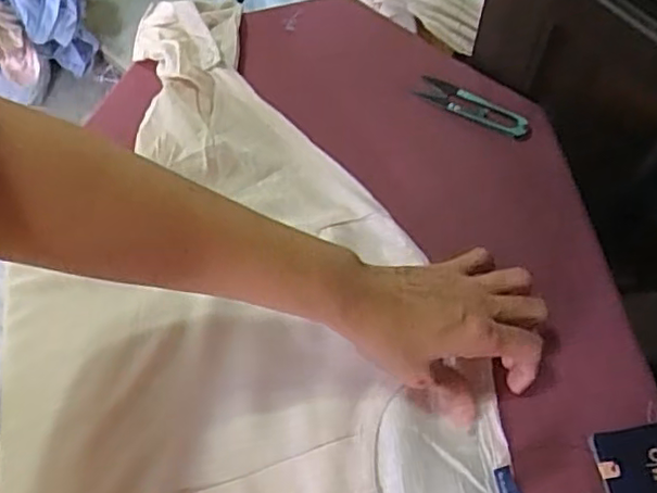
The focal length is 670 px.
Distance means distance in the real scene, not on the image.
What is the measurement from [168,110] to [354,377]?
0.886ft

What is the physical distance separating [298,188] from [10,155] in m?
0.260

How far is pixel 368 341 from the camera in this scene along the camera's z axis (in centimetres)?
40.2

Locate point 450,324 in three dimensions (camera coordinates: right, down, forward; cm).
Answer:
(7.5, 4.8, 41.0)

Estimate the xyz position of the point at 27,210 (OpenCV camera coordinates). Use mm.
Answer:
(-147, -18, 325)

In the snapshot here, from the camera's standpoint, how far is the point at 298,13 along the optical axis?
24.40 inches

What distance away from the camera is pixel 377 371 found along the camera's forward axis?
0.466m

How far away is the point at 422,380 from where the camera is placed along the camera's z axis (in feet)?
1.389

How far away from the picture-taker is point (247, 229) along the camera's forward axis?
0.376 metres

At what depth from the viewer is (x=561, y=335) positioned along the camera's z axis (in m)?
0.478

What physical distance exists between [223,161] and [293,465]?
0.806 ft

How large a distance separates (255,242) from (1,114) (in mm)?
142

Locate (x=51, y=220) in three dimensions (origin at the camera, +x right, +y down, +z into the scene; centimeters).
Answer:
(-13.9, -1.3, 33.3)

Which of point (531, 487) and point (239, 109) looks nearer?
point (531, 487)

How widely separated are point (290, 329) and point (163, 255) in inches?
5.93

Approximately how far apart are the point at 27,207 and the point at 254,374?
8.20 inches

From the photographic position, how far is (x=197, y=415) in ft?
1.539

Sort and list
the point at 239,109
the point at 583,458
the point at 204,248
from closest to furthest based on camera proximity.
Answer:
1. the point at 204,248
2. the point at 583,458
3. the point at 239,109

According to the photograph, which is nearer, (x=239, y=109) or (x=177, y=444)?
(x=177, y=444)

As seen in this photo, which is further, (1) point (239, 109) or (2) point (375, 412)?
(1) point (239, 109)

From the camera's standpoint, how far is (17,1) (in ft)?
4.132

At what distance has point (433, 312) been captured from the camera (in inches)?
16.15

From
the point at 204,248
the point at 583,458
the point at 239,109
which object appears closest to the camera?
the point at 204,248
